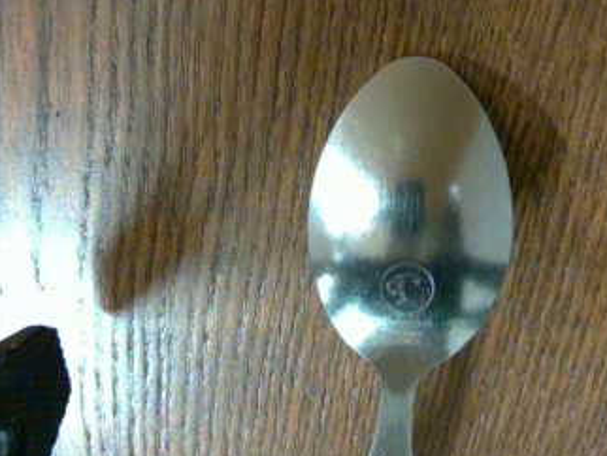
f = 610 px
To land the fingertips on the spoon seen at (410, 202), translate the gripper 8mm right, 29mm up and 1mm back.
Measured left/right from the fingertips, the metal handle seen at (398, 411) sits 7mm right.
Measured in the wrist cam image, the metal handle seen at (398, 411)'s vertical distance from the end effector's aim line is 3mm down.
